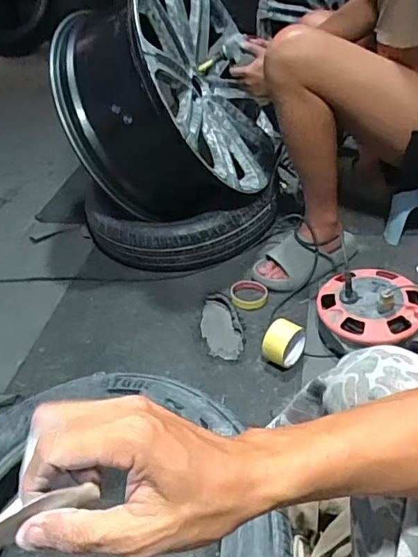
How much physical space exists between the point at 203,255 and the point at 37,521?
0.992 meters

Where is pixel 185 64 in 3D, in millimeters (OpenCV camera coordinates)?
(-55, -503, 1159)

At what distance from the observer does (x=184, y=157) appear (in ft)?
3.666

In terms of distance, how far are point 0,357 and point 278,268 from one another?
2.217 feet

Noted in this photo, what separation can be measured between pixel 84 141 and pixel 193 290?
0.429 metres

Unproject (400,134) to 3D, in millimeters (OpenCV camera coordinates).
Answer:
(371, -279, 964)

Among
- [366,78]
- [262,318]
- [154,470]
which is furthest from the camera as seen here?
[262,318]

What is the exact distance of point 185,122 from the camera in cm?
99.8

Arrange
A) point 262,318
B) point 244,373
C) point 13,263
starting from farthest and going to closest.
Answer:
point 13,263 > point 262,318 > point 244,373

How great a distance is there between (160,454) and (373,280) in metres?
0.838

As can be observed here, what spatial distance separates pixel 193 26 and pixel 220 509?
3.914ft

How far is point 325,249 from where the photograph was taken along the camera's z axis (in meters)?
1.177

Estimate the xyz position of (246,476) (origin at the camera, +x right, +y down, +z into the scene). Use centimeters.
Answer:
(2.2, 11.6, 29.8)

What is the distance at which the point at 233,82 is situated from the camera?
130.1 cm

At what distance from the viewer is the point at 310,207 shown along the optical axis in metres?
1.142

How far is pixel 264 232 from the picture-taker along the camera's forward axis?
4.233 feet

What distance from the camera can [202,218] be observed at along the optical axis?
3.989ft

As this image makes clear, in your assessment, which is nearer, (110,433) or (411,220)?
(110,433)

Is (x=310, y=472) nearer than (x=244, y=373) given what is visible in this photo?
Yes

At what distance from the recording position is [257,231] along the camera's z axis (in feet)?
4.169

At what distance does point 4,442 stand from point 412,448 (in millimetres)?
654

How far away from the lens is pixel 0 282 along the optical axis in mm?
1357
